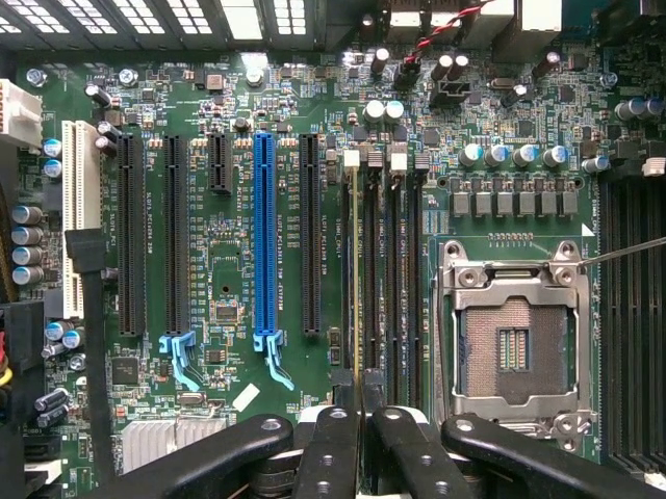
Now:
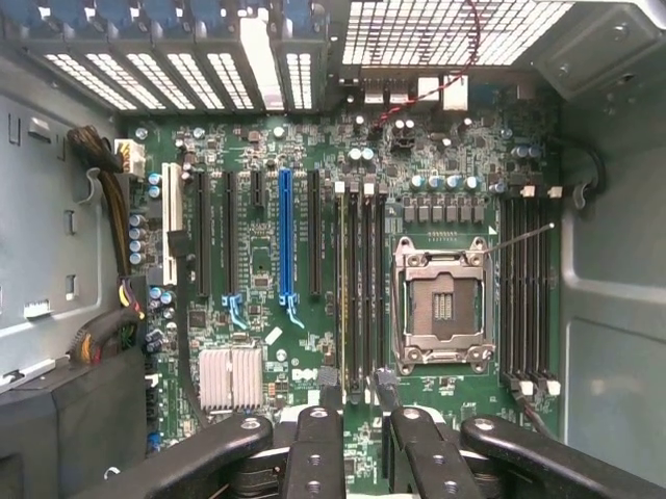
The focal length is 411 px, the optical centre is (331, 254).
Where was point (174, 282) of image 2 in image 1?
[80, 313]
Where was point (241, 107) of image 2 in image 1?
[193, 32]
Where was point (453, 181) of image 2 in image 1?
[529, 152]
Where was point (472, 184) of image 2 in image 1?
[560, 157]
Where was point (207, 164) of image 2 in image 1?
[141, 127]
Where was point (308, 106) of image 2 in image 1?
[300, 31]
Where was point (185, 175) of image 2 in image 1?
[102, 140]
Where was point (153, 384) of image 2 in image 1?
[49, 478]
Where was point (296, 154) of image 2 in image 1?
[281, 111]
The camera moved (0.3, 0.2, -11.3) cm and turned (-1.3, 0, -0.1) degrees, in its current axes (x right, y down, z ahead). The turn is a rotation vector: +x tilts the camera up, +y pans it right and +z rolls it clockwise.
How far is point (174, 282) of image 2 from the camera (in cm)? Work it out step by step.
Same point in image 1: (80, 313)
Lens distortion: small
Without the rotation = (80, 313) rotated by (1.3, 0, 0.1) degrees = (81, 303)
Parallax in x = 81 - 174 = -93 px
Pixels from centre = 81 - 331 = -250 px
Depth = (focal length * move right - pixels from centre * move ahead) / parallax = (411 * 0.3 - (-250) * (-11.3)) / (-93) = (123.3 - 2825) / (-93) = -2701.7 / (-93) = 29.1 cm
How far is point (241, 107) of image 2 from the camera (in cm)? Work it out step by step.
Same point in image 1: (193, 32)
Lens distortion: small
Without the rotation = (193, 32) rotated by (1.3, 0, 0.1) degrees = (192, 20)
Parallax in y = 20 - 107 = -87 px
Pixels from centre = 20 - 254 = -234 px
Depth = (focal length * move down - pixels from centre * move ahead) / parallax = (411 * 0.2 - (-234) * (-11.3)) / (-87) = (82.2 - 2644.2) / (-87) = -2562 / (-87) = 29.4 cm
